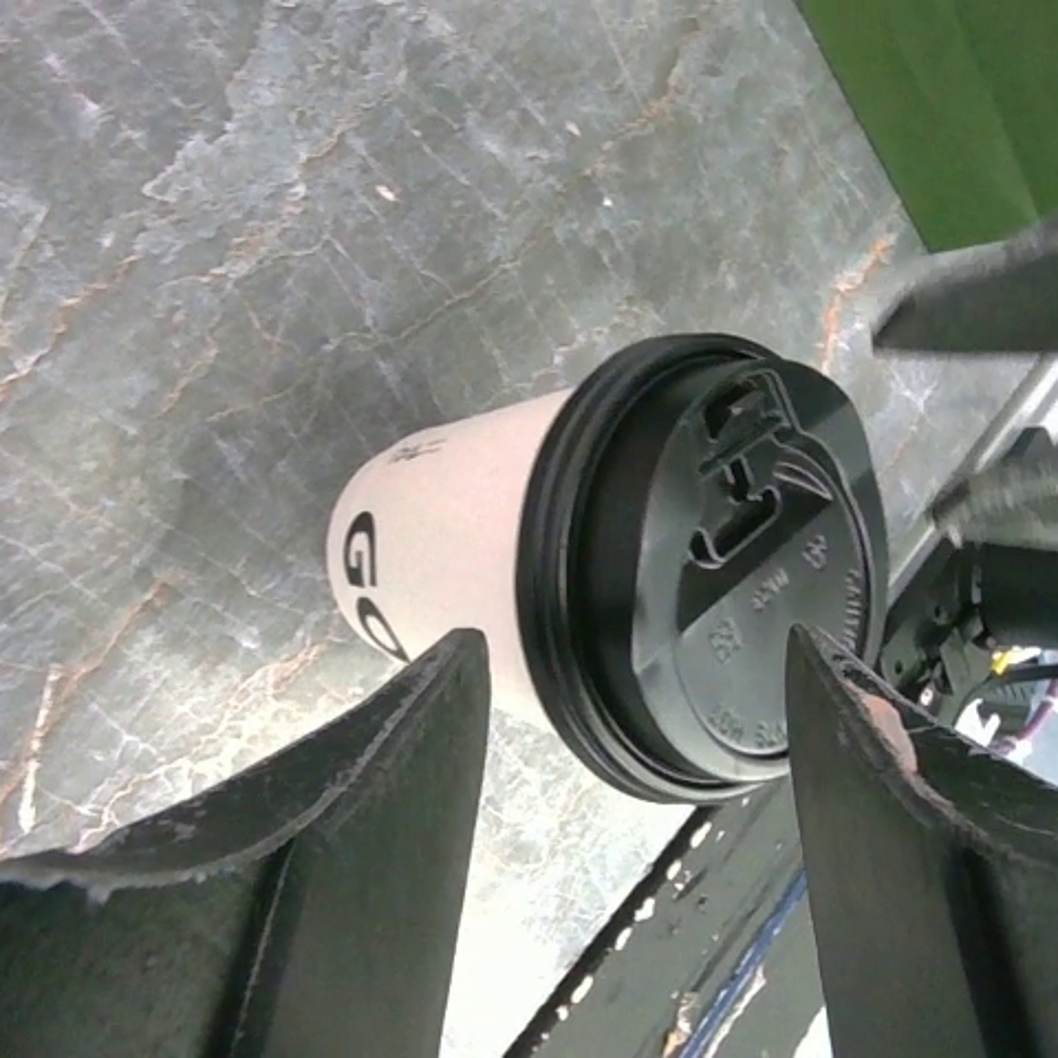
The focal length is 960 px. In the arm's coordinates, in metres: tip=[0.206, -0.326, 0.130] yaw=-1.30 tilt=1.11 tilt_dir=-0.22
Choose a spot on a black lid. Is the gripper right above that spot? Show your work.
Black lid: at (704, 505)
Going straight down, the gripper lands at: (614, 648)
Gap right in the image: about 0.017 m
Gap up in the image: about 0.023 m
Image right, in the arm's axes = (cos(yaw), sin(yaw)) = (cos(-1.30), sin(-1.30)) = (0.267, -0.964)
Image up, in the arm's axes = (-sin(yaw), cos(yaw)) = (0.964, 0.267)
Move = gap right * image right + gap up * image up = 0.017 * (0.267, -0.964) + 0.023 * (0.964, 0.267) = (0.027, -0.010) m
Goal = tip + move = (0.206, -0.326) + (0.027, -0.010) = (0.233, -0.336) m
Distance to move = sqrt(0.027^2 + (-0.010)^2) = 0.029 m
Lined up (within 0.02 m)? 0.029 >= 0.02, so no
